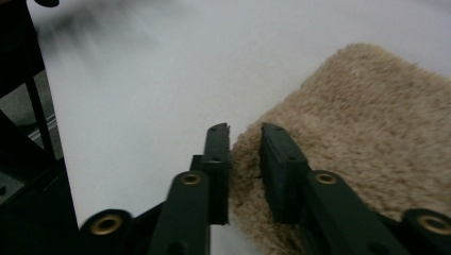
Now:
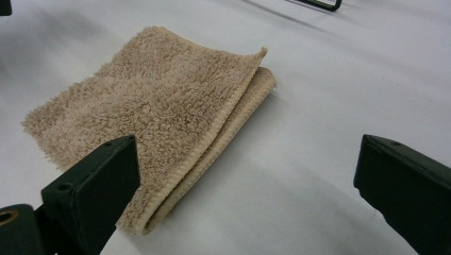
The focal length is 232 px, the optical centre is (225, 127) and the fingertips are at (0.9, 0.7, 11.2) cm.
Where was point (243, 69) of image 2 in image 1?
out of view
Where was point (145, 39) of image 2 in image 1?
[355, 62]
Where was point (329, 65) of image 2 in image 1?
out of view
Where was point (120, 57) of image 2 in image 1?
[324, 87]
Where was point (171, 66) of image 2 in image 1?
[422, 116]
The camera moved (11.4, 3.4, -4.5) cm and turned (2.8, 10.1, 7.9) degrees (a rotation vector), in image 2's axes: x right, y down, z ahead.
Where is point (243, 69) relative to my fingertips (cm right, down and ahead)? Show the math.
Same point in image 1: out of view, so can't triangulate
Estimated depth ≈ 14.8 cm
Right of the camera = (x - centre x) · depth / focal length = (243 - 225) · 14.8 / 232 = 1.1 cm
Down from the camera = (y - centre y) · depth / focal length = (69 - 127) · 14.8 / 232 = -3.7 cm
From the fingertips = (right, down, depth) - fingertips = (1.1, -3.7, 14.8) - (0.9, 0.7, 11.2) = (0.2, -4.4, 3.6) cm
Between the fingers? no
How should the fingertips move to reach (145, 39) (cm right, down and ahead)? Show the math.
Same point in image 1: (355, 62)
Lens distortion: small
Without the rotation = (355, 62) rotated by (-2.8, -10.1, -7.9) degrees = (296, 65)
Parallax in x = 296 - 145 = 151 px
Pixels from centre = 296 - 225 = 71 px
Depth = (focal length · move right - pixels from centre · move ahead) / parallax = (232 · 11.4 - 71 · (-4.5)) / 151 = (2644.8 - (-319.5)) / 151 = 2964.3 / 151 = 19.6 cm
Right of the camera = (x - centre x) · depth / focal length = (145 - 225) · 19.6 / 232 = -6.8 cm
Down from the camera = (y - centre y) · depth / focal length = (39 - 127) · 19.6 / 232 = -7.4 cm
From the fingertips = (right, down, depth) - fingertips = (-6.8, -7.4, 19.6) - (0.9, 0.7, 11.2) = (-7.7, -8.1, 8.4) cm
Between the fingers? no
